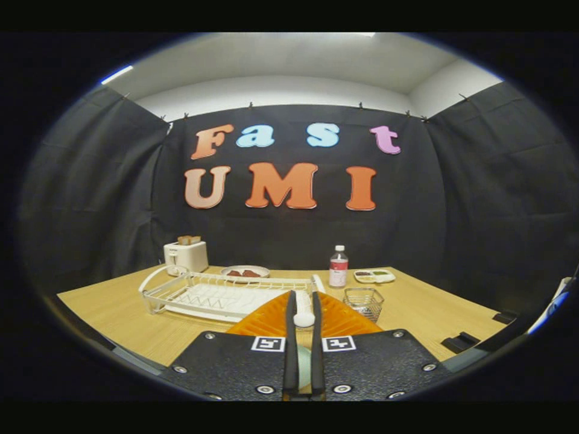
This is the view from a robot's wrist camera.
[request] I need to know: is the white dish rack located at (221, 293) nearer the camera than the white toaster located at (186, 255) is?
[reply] Yes.
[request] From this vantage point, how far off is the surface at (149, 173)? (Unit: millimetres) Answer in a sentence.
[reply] In this image, the depth of the surface at (149, 173) is roughly 962 mm.
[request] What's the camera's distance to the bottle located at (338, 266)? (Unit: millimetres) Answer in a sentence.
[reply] From where the picture was taken, the bottle located at (338, 266) is about 604 mm away.
